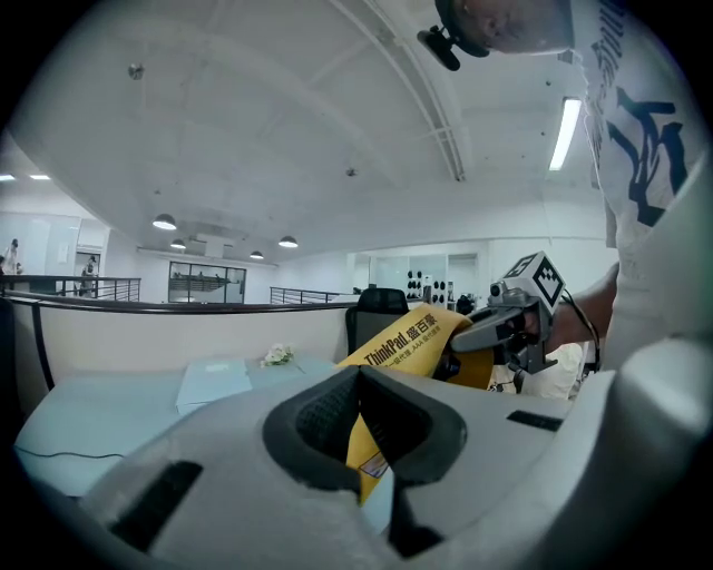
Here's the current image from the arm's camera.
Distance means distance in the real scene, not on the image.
| the spot at pixel 252,210 → the spot at pixel 335,202 length | 2.59 m |
| the spot at pixel 252,210 distance to camera | 4.43 m |
| d_depth(the spot at pixel 335,202, the spot at pixel 418,163) | 1.74 m |
| viewer distance to the spot at pixel 252,148 | 2.30 m |
